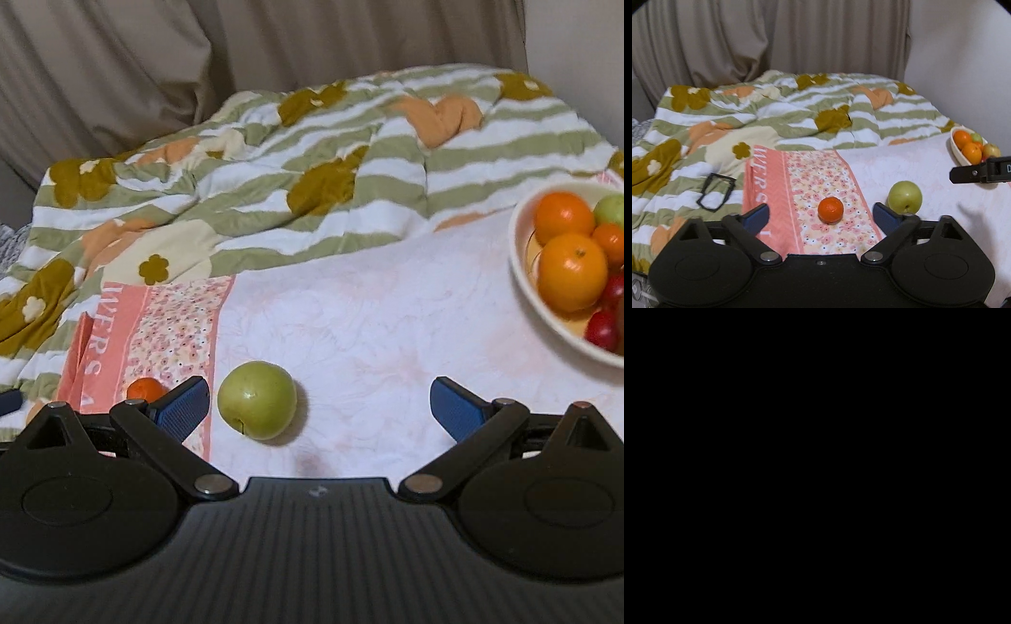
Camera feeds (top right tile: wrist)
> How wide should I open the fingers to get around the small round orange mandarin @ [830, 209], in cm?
3.7
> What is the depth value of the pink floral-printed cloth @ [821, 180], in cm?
29.6
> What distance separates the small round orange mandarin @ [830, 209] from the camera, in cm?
23.2
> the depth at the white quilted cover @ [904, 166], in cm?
32.2
